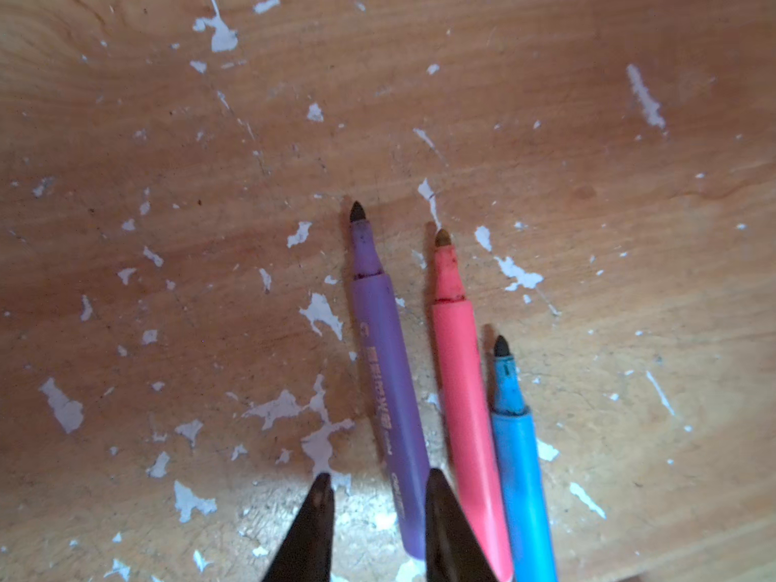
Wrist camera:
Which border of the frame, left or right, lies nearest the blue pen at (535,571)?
Right
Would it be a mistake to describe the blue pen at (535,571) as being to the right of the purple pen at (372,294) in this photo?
No
